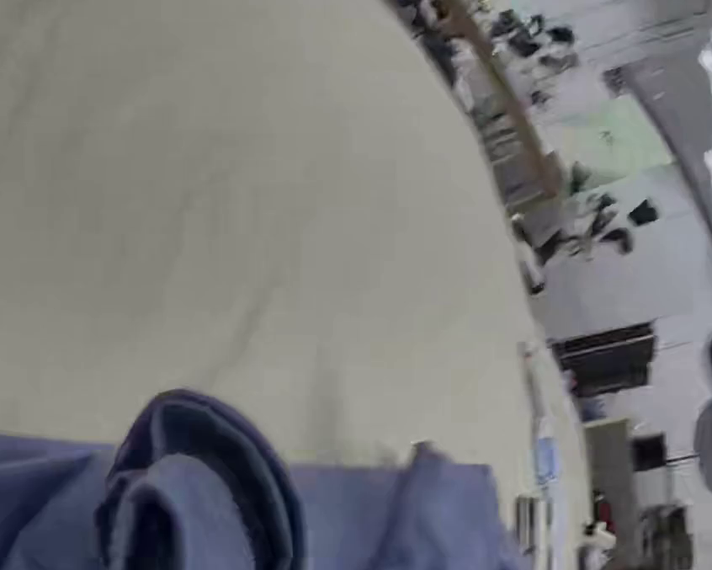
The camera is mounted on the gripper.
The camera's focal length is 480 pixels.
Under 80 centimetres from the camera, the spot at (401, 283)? yes
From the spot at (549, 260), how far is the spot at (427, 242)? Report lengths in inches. Straight line: 161.8 inches.
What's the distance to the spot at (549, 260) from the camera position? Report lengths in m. About 4.262 metres from the camera.
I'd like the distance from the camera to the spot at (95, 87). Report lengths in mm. 193 millimetres or so.
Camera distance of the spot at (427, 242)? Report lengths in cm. Its depth is about 52.3 centimetres.
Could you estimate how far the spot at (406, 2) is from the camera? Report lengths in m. I'd say 6.041 metres.
